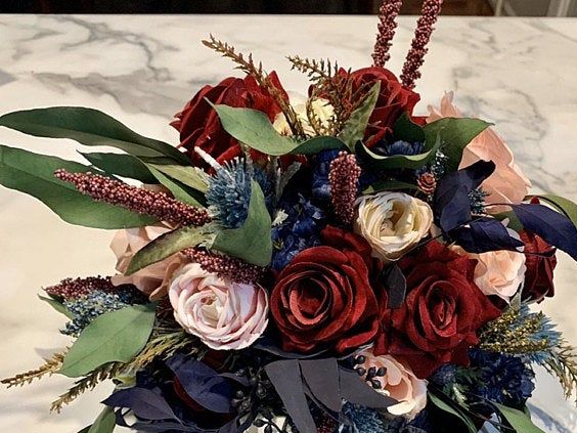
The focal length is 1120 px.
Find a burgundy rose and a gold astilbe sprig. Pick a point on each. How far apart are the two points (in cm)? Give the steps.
Burgundy rose: pixel (435, 311), depth ≈ 75.3 cm
Gold astilbe sprig: pixel (260, 80), depth ≈ 75.4 cm
Difference across the image ≈ 19.6 cm
Depth difference = 75.4 - 75.3 = 0.1 cm
Total distance = √(difference across the image² + depth difference²) = √(19.6² + 0.1²) = 19.6 cm
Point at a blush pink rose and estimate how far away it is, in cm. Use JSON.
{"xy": [491, 152], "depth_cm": 80.0}
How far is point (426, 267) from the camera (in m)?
0.76
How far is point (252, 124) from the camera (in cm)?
72.8
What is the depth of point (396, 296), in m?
0.76
